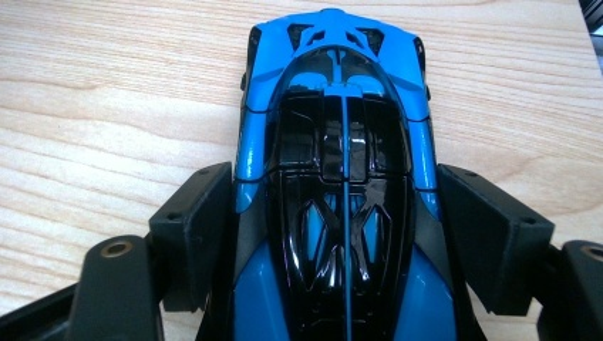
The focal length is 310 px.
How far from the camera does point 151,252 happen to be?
6.2 centimetres

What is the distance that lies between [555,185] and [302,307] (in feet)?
0.37

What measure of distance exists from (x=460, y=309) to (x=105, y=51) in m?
0.17

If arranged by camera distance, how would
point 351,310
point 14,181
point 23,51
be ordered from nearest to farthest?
point 351,310 < point 14,181 < point 23,51

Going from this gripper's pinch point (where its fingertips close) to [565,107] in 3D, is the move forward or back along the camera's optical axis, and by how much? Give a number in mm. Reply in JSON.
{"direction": "forward", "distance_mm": 23}

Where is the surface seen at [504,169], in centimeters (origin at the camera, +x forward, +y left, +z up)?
(12.1, -8.0, 0.0)

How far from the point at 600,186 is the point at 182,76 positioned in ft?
0.58

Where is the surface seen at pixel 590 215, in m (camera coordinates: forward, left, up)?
(0.114, -0.108, -0.017)

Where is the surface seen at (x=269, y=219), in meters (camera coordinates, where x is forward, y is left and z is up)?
(0.079, 0.008, -0.013)

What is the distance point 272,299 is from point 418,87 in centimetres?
7.4

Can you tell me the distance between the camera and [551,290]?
6.1 cm

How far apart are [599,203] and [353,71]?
4.25 inches

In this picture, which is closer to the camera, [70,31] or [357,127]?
[357,127]

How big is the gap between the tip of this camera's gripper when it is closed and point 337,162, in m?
0.03

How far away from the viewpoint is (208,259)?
72 millimetres

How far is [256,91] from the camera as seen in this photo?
93 mm

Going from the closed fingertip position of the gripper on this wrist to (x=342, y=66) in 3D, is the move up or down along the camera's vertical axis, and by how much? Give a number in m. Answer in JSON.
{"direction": "up", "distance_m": 0.039}

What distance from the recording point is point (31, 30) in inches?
5.82

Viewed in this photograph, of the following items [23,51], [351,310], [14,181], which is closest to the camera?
[351,310]

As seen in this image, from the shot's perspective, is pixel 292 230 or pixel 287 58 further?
pixel 287 58

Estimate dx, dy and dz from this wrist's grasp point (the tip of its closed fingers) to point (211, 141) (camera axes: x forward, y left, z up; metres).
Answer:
(0.012, 0.045, 0.018)

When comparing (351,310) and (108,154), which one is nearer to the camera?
(351,310)

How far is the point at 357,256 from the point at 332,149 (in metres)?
0.03

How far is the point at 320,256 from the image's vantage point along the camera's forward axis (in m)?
0.07

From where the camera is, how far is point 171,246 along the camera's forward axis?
62mm

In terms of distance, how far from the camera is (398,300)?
72 mm

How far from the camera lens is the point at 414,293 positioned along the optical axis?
0.07 metres
